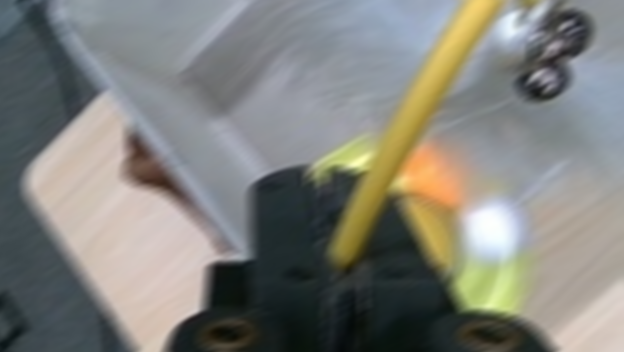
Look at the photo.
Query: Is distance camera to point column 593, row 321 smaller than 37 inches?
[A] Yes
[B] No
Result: A
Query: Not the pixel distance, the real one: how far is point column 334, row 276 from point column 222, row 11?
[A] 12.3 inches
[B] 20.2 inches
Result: B
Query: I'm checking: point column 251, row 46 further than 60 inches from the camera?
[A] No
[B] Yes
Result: A
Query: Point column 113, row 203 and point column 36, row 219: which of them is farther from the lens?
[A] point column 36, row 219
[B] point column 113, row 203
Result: A
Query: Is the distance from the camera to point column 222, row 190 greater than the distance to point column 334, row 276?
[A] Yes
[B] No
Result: A
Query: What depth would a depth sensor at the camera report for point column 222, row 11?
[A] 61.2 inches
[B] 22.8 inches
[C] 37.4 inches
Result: B
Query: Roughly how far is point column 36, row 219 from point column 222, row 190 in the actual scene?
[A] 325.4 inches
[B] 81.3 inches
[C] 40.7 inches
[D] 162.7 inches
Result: C
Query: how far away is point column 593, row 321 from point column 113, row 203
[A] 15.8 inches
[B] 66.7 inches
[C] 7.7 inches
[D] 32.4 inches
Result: A
